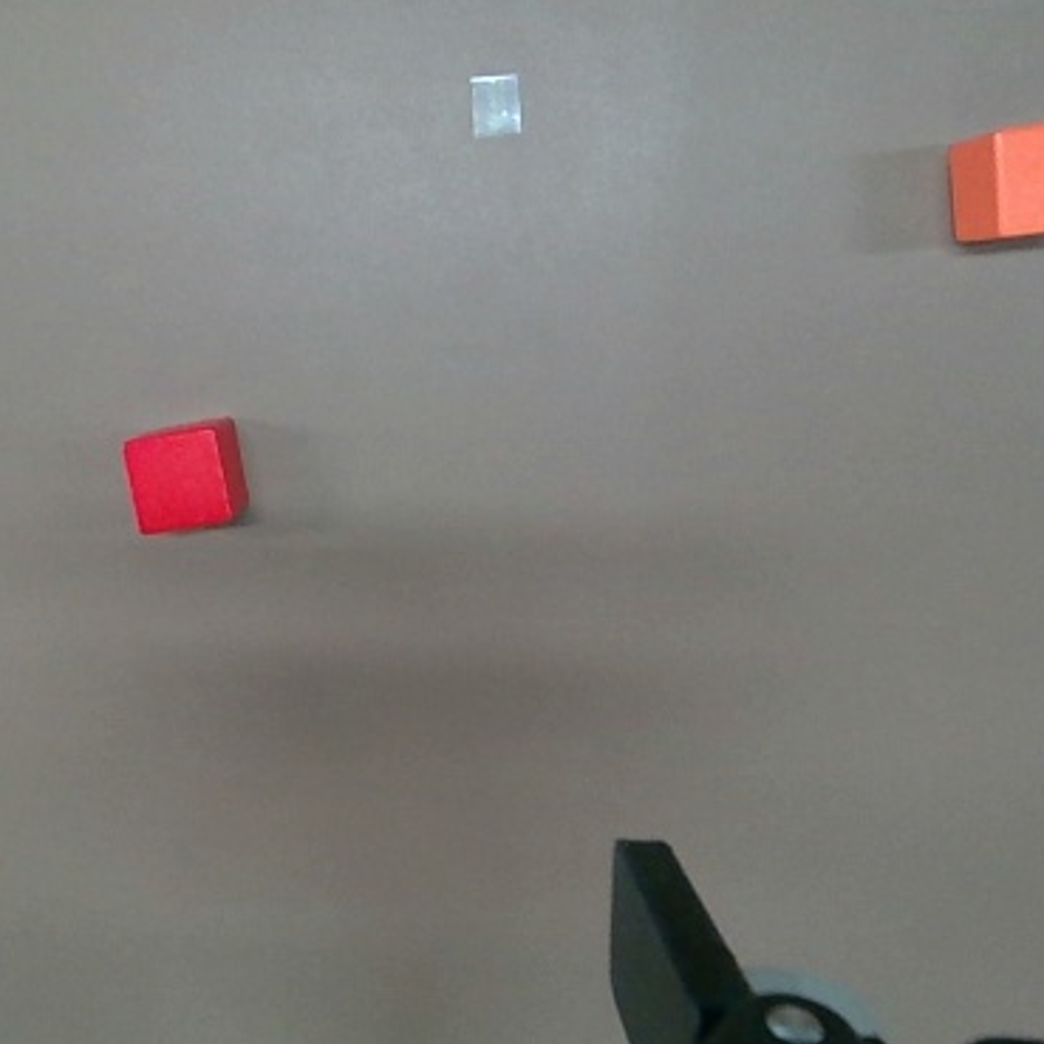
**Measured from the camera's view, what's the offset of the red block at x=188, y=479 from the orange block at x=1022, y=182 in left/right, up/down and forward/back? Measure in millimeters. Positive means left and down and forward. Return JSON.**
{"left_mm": 397, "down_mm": 140, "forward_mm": 44}

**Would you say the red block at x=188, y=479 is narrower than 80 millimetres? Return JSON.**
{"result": true}

